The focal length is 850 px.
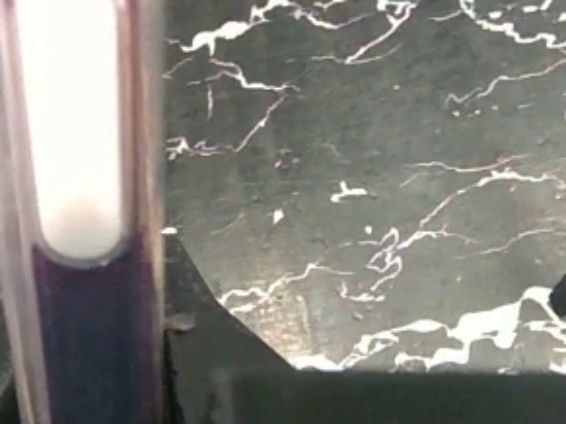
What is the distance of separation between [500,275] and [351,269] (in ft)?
0.212

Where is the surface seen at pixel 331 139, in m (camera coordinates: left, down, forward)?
(-0.022, -0.035, 0.409)

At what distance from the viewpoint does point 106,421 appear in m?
0.067

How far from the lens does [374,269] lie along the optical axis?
400mm

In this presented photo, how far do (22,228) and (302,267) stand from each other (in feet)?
1.161

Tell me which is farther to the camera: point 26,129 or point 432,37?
point 432,37

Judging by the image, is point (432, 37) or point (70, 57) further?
point (432, 37)

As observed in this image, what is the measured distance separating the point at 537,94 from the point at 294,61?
11.1cm

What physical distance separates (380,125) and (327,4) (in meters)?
0.066

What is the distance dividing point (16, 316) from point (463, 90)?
0.358 m

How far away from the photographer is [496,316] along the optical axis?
38.7 cm

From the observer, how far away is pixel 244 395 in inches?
1.65

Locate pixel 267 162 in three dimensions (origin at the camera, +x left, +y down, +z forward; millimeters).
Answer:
(9, -25, 415)

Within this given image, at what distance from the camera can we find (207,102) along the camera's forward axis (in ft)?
1.394

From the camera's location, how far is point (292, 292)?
0.407 m

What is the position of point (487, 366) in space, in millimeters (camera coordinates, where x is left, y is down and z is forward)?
(-86, 66, 386)

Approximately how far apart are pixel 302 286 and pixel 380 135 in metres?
0.080

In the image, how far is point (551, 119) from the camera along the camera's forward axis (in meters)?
0.389

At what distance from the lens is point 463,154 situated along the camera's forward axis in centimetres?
39.6

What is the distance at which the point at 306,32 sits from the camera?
41.7 centimetres
